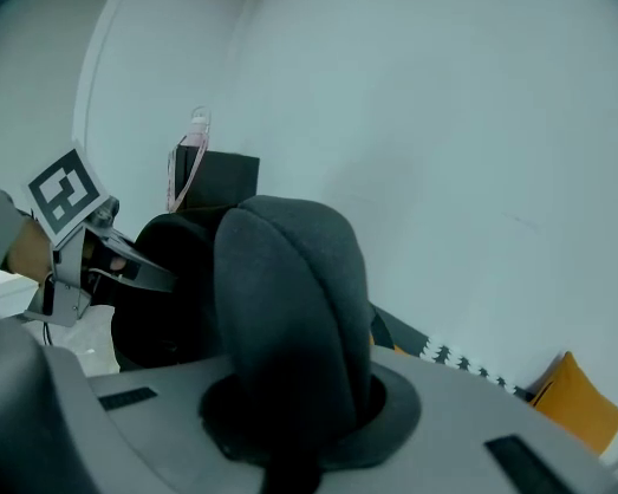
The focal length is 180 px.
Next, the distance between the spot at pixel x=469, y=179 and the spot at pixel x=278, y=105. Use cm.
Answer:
Just about 77.5 cm.
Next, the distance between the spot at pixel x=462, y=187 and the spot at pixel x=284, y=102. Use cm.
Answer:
Just about 73.5 cm.
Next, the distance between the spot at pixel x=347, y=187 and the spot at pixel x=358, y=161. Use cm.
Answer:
Just about 8.3 cm.
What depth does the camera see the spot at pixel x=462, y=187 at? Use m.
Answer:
Close to 0.305 m.
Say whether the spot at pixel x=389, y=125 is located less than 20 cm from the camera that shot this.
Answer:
No.
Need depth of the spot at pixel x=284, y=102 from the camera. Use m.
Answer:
Looks like 0.633 m.
